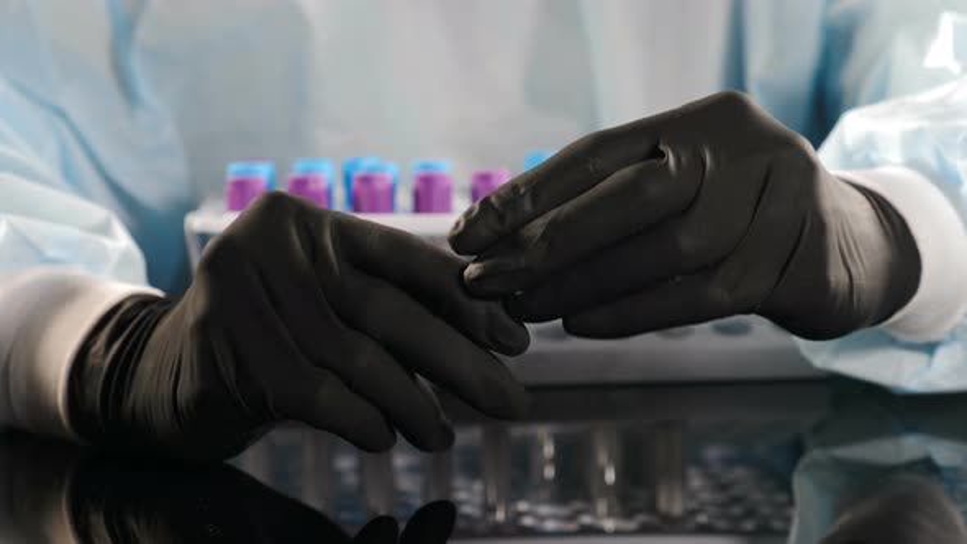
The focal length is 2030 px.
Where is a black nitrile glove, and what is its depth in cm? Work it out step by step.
Location: (690, 230)
Edges: (454, 226), (910, 236)
Span in the image = sqrt((910 - 454)^2 + (236 - 226)^2) = 456 px
True span: about 17.6 cm
Depth = focal length * true span / span in the image = 2030 * 17.6 / 456 = 78.4 cm
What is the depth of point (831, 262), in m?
0.816
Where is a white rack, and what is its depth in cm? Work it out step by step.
Location: (603, 356)
Edges: (186, 223), (820, 376)
Span in the image = sqrt((820 - 186)^2 + (376 - 223)^2) = 652 px
True span: about 30.5 cm
Depth = focal length * true span / span in the image = 2030 * 30.5 / 652 = 95.0 cm
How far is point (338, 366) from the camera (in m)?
0.789
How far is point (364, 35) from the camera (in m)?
1.039
